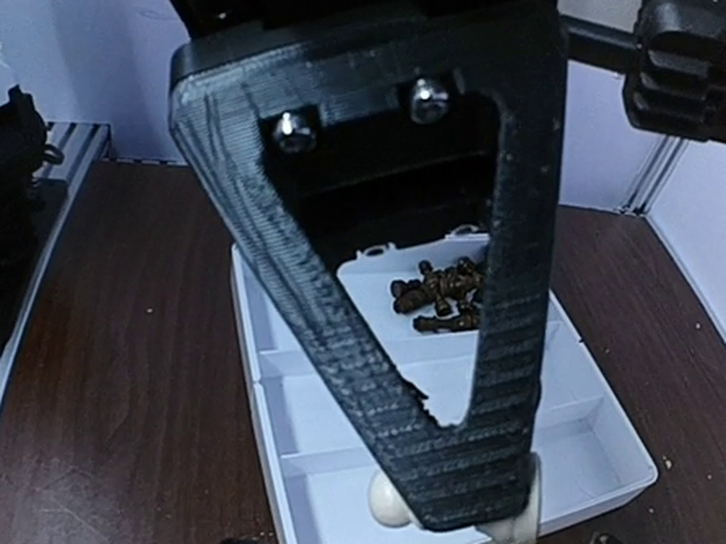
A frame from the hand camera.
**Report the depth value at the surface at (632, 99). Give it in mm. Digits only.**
106

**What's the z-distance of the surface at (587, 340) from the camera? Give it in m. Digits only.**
0.496

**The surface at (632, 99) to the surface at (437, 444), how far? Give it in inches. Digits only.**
3.3

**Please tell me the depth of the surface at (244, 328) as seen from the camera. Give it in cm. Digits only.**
38.1

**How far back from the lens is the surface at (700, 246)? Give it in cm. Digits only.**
62.5

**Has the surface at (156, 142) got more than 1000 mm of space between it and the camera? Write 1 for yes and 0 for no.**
0

